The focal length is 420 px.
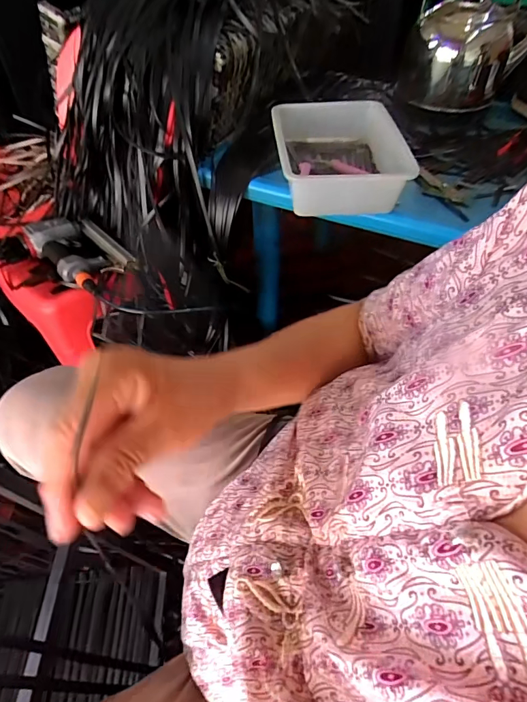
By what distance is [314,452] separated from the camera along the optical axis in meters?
0.28

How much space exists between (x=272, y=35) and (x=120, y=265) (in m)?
0.53

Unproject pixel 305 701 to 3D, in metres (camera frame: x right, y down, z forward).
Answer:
(0.022, 0.181, 0.214)

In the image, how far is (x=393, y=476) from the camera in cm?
20.1

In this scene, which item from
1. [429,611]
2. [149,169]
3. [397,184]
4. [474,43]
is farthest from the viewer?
[474,43]

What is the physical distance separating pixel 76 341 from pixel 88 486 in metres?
0.71

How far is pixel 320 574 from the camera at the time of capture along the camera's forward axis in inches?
9.60

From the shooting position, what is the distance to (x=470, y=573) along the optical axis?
158 millimetres

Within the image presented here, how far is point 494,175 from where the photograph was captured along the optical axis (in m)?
0.79

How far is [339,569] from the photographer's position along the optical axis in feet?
0.71

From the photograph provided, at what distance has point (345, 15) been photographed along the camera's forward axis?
998 millimetres

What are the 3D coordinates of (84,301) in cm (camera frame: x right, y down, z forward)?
(-35.2, -9.8, 81.7)

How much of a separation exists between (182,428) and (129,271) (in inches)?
26.94

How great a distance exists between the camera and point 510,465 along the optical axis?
0.547ft

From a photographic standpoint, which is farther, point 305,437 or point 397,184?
point 397,184

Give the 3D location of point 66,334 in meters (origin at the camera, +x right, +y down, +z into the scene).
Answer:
(-0.388, -0.033, 0.820)

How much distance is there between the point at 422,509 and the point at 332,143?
82.5 centimetres

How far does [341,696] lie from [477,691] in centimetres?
8.2

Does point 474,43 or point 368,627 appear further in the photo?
point 474,43

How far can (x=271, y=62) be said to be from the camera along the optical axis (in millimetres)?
877

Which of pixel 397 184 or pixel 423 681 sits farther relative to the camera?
pixel 397 184

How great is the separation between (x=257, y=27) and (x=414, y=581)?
2.976 ft

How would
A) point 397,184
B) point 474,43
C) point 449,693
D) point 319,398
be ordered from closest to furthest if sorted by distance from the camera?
point 449,693 < point 319,398 < point 397,184 < point 474,43
